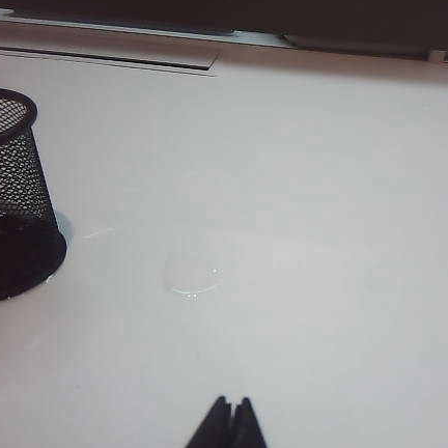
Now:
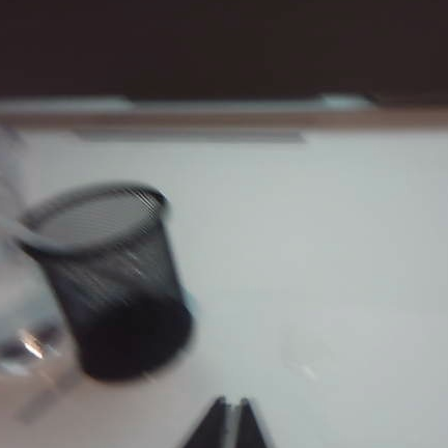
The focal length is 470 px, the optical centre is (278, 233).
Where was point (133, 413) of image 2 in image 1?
out of view
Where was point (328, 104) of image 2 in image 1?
[239, 37]
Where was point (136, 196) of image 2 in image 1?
out of view
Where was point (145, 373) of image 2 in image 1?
[2, 295]
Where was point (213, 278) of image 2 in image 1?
[92, 202]
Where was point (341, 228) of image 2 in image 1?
[237, 162]
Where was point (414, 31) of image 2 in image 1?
out of view
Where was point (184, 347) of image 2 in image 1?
[49, 270]
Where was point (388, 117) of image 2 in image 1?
[298, 58]
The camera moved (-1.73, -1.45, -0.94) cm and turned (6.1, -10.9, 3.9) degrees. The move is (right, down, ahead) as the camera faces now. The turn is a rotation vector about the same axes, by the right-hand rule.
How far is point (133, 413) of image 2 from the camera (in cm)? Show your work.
In image 1: out of view, so can't triangulate
Estimated depth ≈ 29.1 cm
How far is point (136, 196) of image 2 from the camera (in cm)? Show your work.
In image 1: out of view, so can't triangulate
Estimated depth ≈ 33.3 cm
